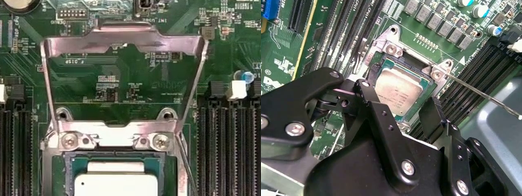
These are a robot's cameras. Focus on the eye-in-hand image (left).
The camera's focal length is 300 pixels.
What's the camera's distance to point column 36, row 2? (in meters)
0.151
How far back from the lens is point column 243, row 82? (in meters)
0.150
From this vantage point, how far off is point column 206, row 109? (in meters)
0.163
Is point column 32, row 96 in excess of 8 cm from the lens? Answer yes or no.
Yes.
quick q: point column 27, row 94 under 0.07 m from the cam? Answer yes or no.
No.
